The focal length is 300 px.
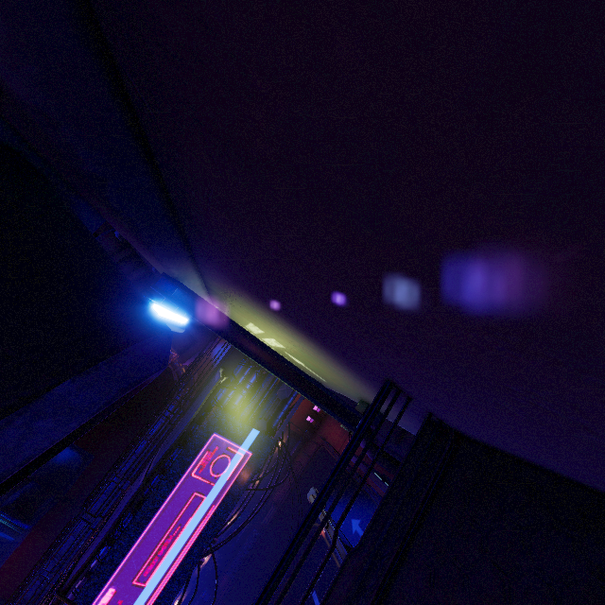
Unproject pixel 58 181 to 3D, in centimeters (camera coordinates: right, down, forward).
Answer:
(-246, -122, 305)

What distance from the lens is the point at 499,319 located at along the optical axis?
50.5 inches

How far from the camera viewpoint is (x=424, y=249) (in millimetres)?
1191

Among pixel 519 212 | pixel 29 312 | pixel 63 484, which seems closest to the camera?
pixel 519 212

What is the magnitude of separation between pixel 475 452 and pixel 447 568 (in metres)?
1.21

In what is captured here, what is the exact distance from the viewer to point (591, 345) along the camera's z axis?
108 centimetres

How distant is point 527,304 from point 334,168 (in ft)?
2.84

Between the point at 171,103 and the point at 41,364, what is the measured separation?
5.02ft

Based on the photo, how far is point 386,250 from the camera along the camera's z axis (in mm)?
1367

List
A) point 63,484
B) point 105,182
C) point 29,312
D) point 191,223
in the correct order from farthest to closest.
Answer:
1. point 63,484
2. point 191,223
3. point 105,182
4. point 29,312

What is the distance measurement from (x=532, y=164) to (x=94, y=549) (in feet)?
46.8

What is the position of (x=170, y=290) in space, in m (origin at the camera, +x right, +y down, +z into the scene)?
(-2.55, -0.23, 5.86)

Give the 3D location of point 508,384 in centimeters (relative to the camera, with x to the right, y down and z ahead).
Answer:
(121, 48, 177)

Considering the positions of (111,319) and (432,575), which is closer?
(111,319)

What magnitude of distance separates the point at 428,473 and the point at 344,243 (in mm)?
3802

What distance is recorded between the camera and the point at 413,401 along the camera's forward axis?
3912mm

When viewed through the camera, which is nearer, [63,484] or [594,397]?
[594,397]

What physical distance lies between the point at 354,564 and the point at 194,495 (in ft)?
46.2

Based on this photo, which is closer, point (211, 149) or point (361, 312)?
point (211, 149)

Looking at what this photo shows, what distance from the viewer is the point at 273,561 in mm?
29250

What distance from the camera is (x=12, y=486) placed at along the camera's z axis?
2879 mm

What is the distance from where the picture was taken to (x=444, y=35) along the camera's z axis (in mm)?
599

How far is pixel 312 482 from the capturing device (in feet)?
107
